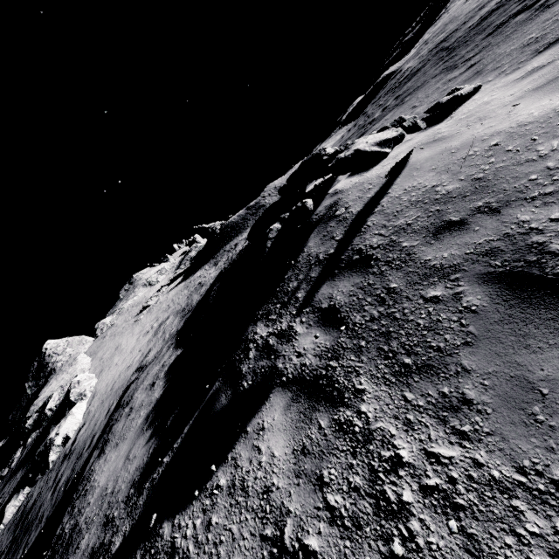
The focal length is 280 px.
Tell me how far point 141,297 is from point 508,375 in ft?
179

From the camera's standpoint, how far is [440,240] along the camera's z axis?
144 inches

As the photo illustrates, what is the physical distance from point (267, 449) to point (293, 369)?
3.49 feet

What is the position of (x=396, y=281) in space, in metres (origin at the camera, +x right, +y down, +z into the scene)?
(1.58, 0.03, 3.76)

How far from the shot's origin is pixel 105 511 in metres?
5.06

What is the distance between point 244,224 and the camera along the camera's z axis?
1401 inches

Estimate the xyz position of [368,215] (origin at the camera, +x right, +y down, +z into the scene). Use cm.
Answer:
(167, -121, 528)

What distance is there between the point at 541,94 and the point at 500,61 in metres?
3.83

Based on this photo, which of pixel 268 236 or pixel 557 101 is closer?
pixel 557 101

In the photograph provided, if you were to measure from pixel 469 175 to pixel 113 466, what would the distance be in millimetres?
9248

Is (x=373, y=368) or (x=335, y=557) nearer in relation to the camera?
(x=335, y=557)

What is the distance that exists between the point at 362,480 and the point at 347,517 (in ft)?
0.97

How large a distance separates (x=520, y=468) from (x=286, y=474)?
1977 millimetres

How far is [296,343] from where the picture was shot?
4.35m

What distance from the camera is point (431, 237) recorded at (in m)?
3.79

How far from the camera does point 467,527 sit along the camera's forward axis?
1869 millimetres

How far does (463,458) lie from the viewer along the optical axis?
2146 millimetres

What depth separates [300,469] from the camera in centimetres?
283

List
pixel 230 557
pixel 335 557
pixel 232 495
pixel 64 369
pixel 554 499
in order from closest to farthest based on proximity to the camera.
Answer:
1. pixel 554 499
2. pixel 335 557
3. pixel 230 557
4. pixel 232 495
5. pixel 64 369

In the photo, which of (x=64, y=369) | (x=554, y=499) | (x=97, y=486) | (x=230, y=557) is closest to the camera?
(x=554, y=499)

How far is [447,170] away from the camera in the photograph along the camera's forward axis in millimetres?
4410

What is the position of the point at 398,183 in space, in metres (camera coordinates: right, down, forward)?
(2.23, -1.79, 5.23)
